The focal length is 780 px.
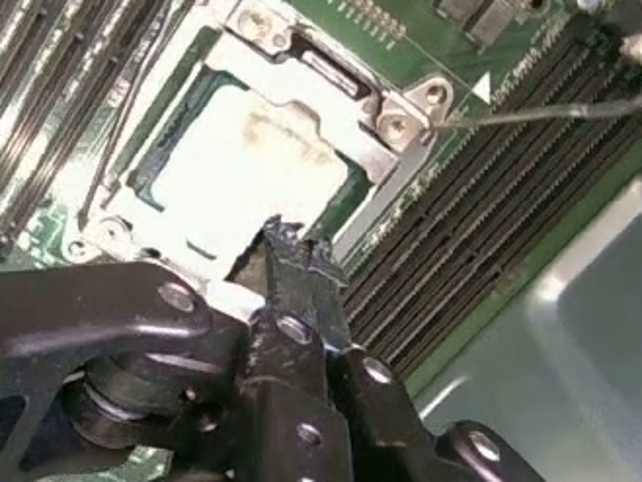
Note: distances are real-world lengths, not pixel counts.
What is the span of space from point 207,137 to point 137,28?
0.106 ft

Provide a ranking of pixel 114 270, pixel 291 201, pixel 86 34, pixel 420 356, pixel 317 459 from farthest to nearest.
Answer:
1. pixel 420 356
2. pixel 291 201
3. pixel 86 34
4. pixel 114 270
5. pixel 317 459

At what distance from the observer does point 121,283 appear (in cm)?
10.7

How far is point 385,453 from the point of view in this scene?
0.100m

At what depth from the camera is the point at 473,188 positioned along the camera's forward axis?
228 millimetres

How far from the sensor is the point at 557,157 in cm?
22.6

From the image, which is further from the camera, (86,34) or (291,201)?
(291,201)

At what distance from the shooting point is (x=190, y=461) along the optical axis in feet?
0.344

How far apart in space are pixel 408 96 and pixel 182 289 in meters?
0.118

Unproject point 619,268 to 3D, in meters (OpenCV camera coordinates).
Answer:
(0.082, 0.008, 0.225)

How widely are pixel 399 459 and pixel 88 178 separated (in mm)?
144

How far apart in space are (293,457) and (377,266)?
0.153m

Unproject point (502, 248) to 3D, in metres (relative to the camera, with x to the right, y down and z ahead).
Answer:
(0.053, 0.003, 0.237)

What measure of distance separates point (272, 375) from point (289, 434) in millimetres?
17

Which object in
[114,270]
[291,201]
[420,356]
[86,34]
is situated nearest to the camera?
[114,270]

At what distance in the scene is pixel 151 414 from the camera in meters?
0.106

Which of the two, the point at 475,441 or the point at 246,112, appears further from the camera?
the point at 246,112

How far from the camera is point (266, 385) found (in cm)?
9.8

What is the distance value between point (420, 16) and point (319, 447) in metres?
0.145

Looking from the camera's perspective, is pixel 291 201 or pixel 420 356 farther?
pixel 420 356

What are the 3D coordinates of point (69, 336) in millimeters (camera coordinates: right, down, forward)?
(-30, 11, 90)

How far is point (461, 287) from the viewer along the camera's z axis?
9.53 inches

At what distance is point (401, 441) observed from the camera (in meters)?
0.106
